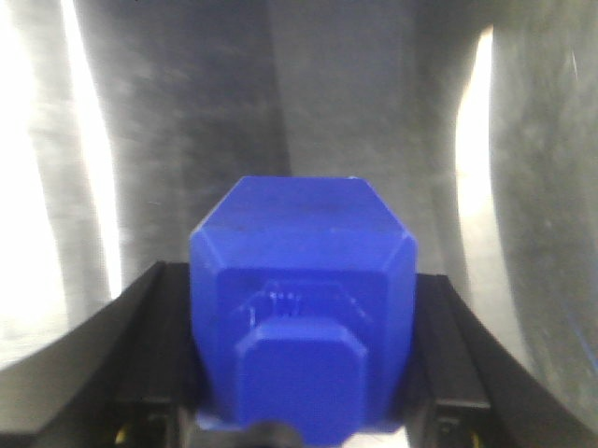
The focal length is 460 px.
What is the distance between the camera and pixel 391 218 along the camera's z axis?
0.099 metres

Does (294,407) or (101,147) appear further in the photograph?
(101,147)

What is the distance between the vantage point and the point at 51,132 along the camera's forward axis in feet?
0.880

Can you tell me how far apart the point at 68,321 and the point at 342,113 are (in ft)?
0.660

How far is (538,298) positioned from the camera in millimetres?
296

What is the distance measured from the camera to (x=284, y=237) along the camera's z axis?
9.1cm

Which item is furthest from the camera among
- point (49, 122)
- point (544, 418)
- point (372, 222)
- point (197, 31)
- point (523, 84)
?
point (523, 84)

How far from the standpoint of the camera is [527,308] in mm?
294

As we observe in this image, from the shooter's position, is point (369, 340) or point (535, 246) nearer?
point (369, 340)

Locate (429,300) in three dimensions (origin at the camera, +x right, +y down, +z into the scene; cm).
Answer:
(3.1, 2.1, 10.1)

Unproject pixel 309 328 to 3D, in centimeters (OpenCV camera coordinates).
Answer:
(0.4, 2.2, 8.0)

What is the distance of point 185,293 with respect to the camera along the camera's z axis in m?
0.101

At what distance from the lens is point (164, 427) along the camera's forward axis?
7.3 centimetres

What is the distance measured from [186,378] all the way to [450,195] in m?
0.252

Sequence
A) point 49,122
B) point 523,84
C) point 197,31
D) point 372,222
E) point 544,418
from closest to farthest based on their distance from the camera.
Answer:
point 544,418 → point 372,222 → point 49,122 → point 197,31 → point 523,84

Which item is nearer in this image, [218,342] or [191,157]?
[218,342]

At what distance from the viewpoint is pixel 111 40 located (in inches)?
11.09

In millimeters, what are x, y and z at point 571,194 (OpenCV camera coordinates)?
(190, -6, 312)

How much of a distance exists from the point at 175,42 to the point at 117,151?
77mm

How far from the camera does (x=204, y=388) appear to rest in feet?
0.297

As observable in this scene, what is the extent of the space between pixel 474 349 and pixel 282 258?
39 millimetres

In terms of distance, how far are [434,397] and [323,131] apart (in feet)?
0.759

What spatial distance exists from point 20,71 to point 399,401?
278 mm
